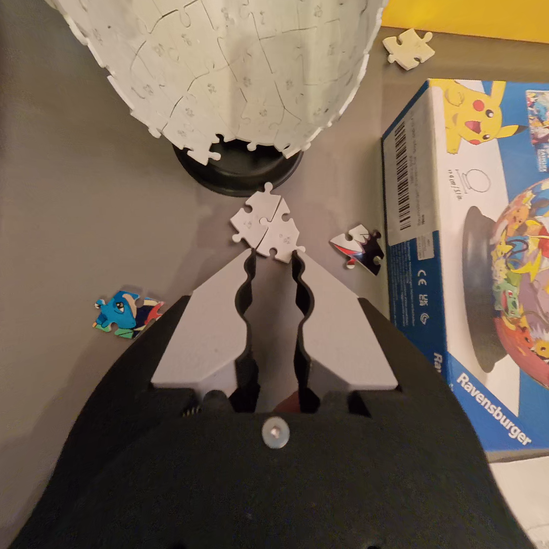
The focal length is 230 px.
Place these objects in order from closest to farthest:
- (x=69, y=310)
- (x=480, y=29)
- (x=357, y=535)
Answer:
(x=357, y=535) < (x=69, y=310) < (x=480, y=29)

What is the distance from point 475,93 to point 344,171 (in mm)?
75

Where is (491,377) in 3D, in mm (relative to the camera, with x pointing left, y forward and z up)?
(-107, 113, -50)

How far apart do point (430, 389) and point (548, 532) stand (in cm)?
22.9

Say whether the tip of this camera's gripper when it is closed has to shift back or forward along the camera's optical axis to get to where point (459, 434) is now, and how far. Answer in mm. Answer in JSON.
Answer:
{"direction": "back", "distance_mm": 99}

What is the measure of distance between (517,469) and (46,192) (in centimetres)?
36.4

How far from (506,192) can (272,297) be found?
0.140m

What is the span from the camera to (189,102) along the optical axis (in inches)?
5.49

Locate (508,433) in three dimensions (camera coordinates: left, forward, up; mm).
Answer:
(-113, 111, -76)

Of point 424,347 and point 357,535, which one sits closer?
point 357,535

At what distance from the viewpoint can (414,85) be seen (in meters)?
0.174

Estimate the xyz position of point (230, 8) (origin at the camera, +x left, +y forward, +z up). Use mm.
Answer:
(24, 129, 149)

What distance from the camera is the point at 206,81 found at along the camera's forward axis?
0.142 meters

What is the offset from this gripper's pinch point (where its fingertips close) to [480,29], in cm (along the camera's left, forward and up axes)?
(-15.6, 2.2, 17.1)

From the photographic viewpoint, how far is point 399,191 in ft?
0.484

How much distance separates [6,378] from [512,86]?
32.9 cm

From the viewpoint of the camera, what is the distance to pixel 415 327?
13.5 cm

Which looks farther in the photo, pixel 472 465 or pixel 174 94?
pixel 174 94

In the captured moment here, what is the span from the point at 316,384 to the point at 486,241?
0.388ft

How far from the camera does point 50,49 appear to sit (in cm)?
14.9

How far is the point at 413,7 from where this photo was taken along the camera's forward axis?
15.9 centimetres

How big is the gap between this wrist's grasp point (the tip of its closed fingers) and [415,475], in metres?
0.124

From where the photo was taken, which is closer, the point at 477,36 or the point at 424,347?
the point at 424,347

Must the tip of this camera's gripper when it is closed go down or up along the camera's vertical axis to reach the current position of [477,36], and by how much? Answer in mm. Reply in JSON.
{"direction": "up", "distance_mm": 172}

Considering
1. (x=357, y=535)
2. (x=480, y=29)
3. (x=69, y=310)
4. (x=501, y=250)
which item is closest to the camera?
(x=357, y=535)

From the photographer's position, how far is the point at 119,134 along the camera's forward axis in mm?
151

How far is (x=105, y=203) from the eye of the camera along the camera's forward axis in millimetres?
147
